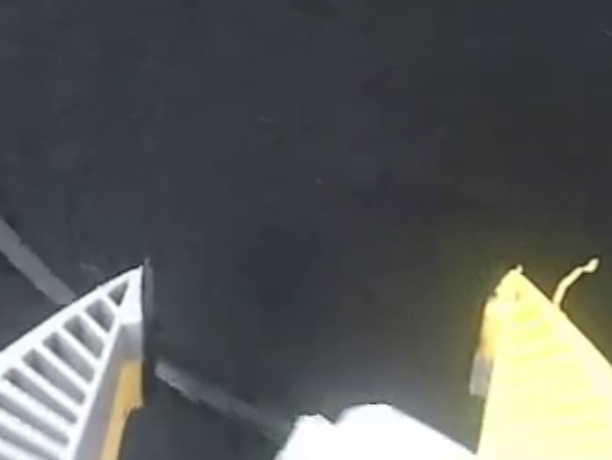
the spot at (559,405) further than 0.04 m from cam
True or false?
true
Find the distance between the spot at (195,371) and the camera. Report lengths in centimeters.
~17.8 cm
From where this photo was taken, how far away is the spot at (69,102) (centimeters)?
~18.7 cm
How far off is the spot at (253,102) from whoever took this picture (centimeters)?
~19.7 cm
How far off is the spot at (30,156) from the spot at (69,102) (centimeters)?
~1.5 cm
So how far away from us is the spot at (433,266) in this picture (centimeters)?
~19.6 cm
